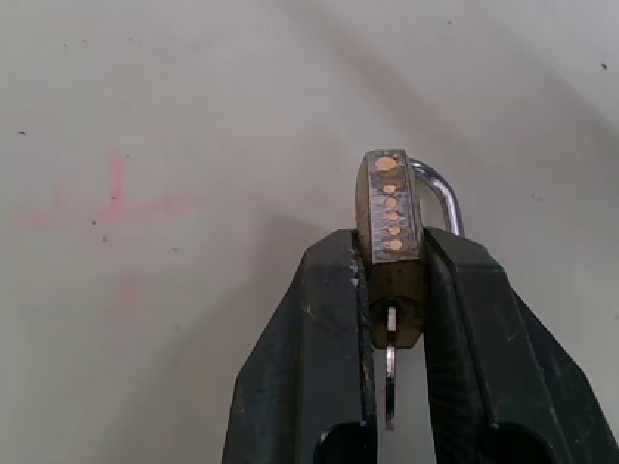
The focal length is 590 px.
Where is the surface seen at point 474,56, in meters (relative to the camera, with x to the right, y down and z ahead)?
(0.046, -0.049, 0.159)

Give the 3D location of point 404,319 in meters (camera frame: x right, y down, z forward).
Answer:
(0.015, 0.014, 0.096)

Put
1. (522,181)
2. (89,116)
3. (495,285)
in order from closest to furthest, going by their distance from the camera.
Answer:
(495,285) < (89,116) < (522,181)

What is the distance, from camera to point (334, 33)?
0.435 ft

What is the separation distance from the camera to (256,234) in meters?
0.10

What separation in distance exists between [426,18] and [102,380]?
0.12m

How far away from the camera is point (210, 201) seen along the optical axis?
0.10 m

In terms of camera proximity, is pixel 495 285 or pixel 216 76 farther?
pixel 216 76

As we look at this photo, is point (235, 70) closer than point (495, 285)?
No

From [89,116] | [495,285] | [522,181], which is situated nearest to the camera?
[495,285]

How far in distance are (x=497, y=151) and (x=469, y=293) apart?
0.08m

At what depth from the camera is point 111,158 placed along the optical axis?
0.316 feet

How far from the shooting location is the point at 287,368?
69mm

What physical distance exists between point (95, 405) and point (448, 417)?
4.4 centimetres

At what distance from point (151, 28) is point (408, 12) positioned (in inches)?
2.87

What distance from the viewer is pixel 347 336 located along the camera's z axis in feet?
0.22

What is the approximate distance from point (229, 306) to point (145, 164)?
2.9 cm

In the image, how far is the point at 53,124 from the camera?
0.10 metres

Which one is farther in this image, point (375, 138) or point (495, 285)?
point (375, 138)

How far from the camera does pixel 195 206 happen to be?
0.10 metres

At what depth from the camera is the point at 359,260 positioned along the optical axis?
8.7cm

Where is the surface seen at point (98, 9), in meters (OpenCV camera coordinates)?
(-0.040, -0.042, 0.109)
